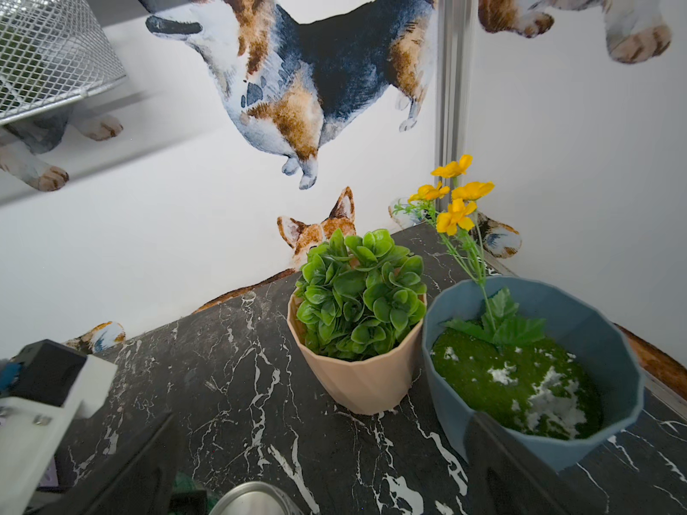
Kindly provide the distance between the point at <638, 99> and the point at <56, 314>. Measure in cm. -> 80.0
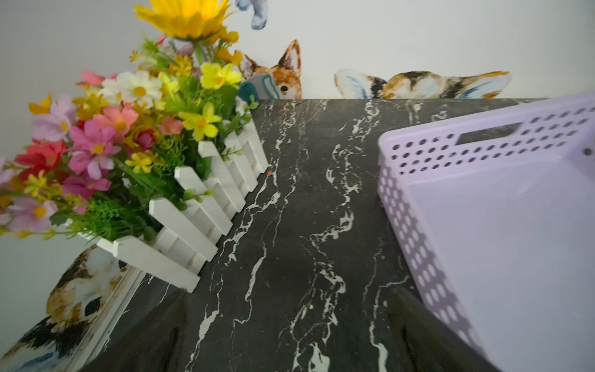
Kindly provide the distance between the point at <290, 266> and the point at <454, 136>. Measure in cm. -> 23.2
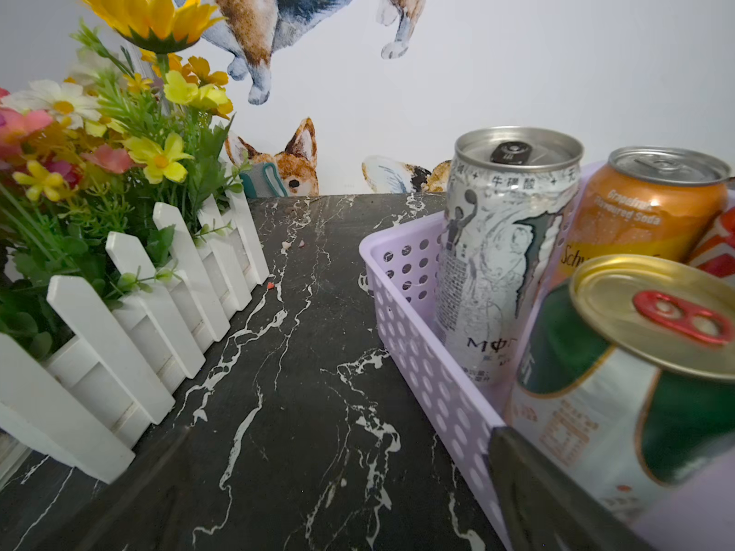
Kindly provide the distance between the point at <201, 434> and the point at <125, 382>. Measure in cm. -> 5.8
